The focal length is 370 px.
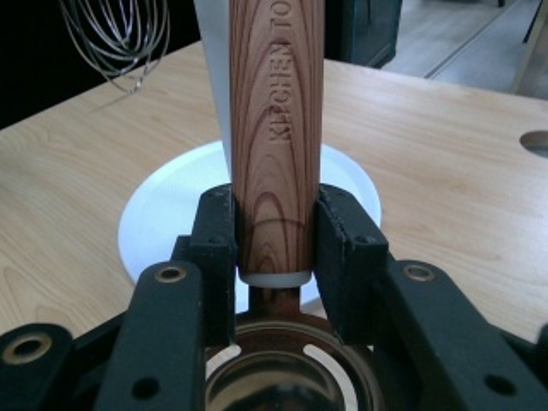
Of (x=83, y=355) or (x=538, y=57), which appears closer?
(x=83, y=355)

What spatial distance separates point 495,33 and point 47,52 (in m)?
2.452

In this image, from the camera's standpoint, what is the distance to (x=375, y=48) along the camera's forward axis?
1903 millimetres

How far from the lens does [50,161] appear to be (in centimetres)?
39.8

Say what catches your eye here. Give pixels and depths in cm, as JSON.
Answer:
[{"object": "wooden handle", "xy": [273, 129], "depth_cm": 9.2}]

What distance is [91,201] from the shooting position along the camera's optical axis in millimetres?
339

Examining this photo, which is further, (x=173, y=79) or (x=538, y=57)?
(x=538, y=57)

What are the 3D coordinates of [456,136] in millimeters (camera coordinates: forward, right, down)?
(371, 177, -67)

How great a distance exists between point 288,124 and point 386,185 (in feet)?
0.818

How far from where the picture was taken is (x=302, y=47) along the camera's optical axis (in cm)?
9.1

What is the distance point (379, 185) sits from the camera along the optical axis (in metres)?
0.324

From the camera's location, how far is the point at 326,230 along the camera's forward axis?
0.297ft

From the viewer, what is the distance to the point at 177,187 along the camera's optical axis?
0.327 m

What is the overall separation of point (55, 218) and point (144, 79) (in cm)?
30.2

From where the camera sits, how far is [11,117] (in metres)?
0.989

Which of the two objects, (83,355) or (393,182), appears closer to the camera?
(83,355)

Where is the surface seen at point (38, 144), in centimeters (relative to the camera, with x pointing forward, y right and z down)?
(42.9, -28.3, -7.3)

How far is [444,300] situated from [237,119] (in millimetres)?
61
